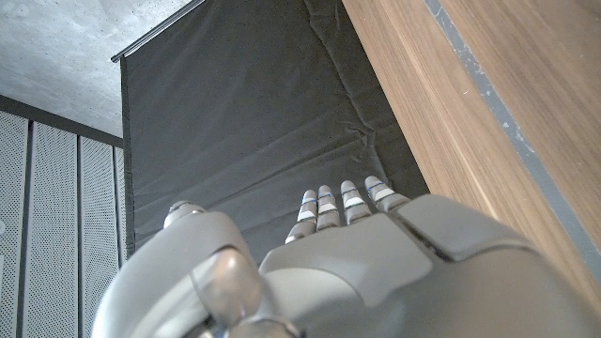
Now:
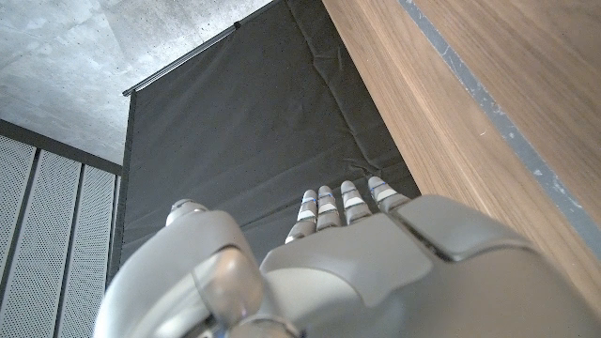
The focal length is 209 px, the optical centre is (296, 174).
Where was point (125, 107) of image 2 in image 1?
[114, 74]
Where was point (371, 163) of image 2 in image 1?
[366, 125]
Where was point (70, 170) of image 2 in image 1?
[67, 142]
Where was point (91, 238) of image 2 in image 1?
[99, 206]
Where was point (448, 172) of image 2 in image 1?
[435, 130]
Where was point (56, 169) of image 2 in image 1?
[52, 141]
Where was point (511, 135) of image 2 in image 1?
[487, 93]
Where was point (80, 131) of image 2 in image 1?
[70, 101]
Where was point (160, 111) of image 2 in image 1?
[153, 77]
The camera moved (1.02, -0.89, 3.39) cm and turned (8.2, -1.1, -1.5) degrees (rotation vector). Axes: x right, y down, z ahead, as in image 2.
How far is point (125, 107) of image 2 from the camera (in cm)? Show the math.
In image 1: (114, 74)
Lens distortion: small, but non-square pixels can throw off triangulation
Depth by eye ≈ 110.3 cm
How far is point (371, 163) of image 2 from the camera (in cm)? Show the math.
In image 1: (366, 125)
Lens distortion: small
Without the rotation = (366, 125) rotated by (-8.2, 1.1, 1.5) degrees = (370, 157)
Disparity in y = 157 − 163 = -6 px, too small to triangulate
Depth by eye ≈ 50.2 cm
